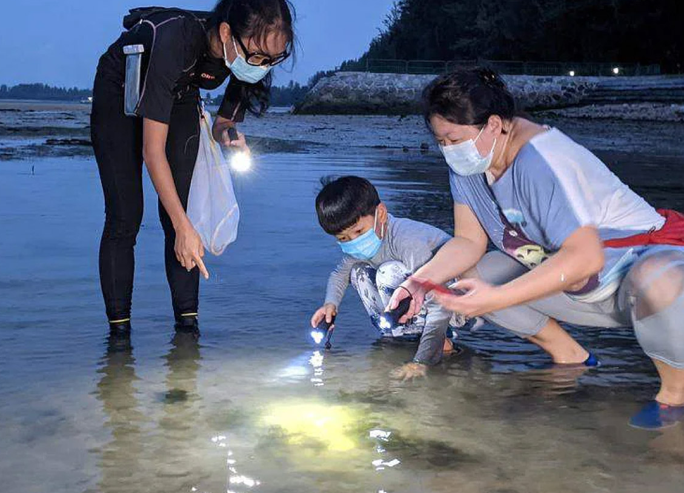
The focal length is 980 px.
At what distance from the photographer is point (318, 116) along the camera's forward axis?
3796 centimetres

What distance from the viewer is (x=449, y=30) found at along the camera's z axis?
62.8 meters

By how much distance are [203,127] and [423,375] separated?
1.48 m

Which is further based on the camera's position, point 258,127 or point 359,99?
point 359,99

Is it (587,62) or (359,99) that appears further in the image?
(587,62)

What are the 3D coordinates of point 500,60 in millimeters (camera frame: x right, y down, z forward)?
(8593, -10077, 53015)

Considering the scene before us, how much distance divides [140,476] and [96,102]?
1.99 meters

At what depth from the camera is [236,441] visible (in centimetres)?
287

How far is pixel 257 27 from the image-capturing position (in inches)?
142

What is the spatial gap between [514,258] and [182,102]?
155 cm

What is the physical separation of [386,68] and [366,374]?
40534mm

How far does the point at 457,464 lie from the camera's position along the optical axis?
2.70 m

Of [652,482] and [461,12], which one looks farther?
[461,12]

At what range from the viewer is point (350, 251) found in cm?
406

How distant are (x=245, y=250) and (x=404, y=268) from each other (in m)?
2.40

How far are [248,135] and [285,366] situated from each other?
694 inches

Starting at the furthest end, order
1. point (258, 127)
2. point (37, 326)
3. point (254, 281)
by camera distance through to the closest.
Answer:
point (258, 127), point (254, 281), point (37, 326)

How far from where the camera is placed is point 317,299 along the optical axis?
487cm

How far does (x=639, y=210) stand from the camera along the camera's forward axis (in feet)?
11.0

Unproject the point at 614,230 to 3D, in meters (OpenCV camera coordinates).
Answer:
(0.92, -0.06, 3.32)

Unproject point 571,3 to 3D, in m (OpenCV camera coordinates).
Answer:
(11.93, -12.63, 50.82)

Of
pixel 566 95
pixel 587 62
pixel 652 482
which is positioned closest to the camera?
pixel 652 482

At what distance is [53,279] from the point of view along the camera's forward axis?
5150 mm
